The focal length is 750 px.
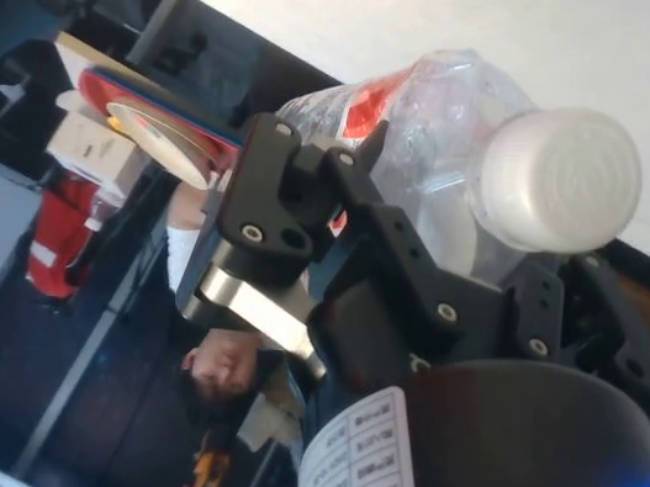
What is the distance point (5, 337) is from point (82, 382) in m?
0.558

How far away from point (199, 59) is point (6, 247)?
214.2 cm

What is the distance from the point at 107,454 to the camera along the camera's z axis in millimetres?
4377

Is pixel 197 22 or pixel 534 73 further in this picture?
pixel 197 22

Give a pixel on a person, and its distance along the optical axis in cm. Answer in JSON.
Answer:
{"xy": [226, 366], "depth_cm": 194.0}

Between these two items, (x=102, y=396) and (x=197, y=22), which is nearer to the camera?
(x=197, y=22)

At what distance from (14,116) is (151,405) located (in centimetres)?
180.8

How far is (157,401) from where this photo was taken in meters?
4.401

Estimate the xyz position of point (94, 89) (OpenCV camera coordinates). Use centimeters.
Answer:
(-40.2, -26.8, 132.3)

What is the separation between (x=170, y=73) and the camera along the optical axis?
312.7 cm

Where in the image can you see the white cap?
(560, 180)

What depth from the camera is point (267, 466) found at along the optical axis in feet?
13.266

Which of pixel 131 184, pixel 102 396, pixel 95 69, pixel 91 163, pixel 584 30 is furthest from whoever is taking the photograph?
pixel 102 396

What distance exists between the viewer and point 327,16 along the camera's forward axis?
0.612 metres

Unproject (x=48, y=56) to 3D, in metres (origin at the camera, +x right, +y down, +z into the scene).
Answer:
(-1.184, -0.803, 3.263)

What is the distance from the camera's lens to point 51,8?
78.38 inches

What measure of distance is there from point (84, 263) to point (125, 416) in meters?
1.685

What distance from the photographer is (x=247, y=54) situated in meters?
2.871

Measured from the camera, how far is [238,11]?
2.236 ft
